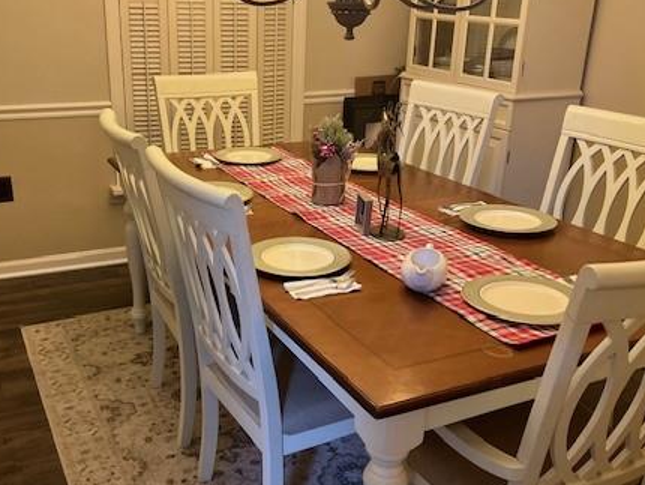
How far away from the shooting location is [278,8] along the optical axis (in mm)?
3577

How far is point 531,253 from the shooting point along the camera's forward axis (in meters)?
1.85

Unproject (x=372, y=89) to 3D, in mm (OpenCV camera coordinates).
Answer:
(276, -852, 3960)

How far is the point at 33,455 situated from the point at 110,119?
3.46 ft

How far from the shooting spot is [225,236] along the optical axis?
141 centimetres

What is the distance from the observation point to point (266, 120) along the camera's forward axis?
375 cm

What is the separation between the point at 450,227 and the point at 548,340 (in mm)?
654

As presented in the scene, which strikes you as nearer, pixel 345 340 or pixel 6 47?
pixel 345 340

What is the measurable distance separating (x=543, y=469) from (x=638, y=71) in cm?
233

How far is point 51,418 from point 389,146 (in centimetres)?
142

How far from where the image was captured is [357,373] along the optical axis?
4.16ft

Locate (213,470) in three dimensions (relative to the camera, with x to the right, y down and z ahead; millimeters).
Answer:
(-324, 680, 2055)

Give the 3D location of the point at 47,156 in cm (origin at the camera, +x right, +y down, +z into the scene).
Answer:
(-131, -41, 326)

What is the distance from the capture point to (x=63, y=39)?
123 inches

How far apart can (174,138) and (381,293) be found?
1.57 metres

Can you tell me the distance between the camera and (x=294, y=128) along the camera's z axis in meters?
3.83

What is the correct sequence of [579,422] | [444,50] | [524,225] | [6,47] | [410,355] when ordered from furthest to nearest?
[444,50]
[6,47]
[524,225]
[579,422]
[410,355]

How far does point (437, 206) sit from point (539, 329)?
0.83m

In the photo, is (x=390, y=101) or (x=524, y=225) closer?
(x=524, y=225)

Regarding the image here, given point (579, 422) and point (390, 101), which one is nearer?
point (579, 422)

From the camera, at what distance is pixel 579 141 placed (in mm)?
2294

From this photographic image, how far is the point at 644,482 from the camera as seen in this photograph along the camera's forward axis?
1.51 metres

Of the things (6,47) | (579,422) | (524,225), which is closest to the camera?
(579,422)
